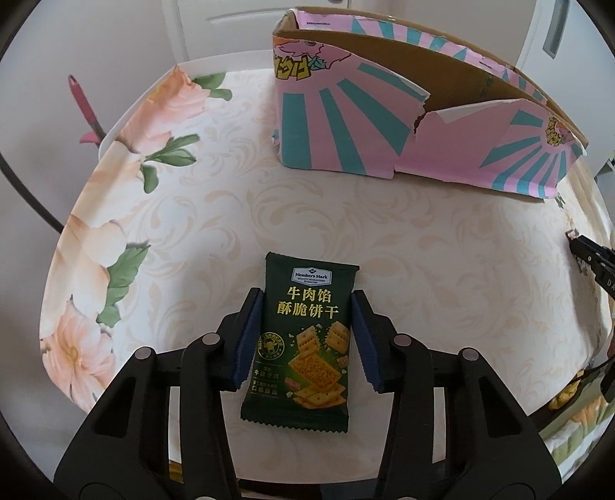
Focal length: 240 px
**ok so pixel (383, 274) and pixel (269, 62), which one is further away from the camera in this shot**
Pixel (269, 62)

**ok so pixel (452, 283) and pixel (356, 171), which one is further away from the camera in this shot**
Pixel (356, 171)

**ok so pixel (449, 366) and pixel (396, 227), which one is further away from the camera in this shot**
Pixel (396, 227)

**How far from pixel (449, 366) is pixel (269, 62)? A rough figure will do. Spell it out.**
Fourteen inches

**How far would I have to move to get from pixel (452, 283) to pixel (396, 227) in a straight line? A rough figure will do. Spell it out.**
Two inches

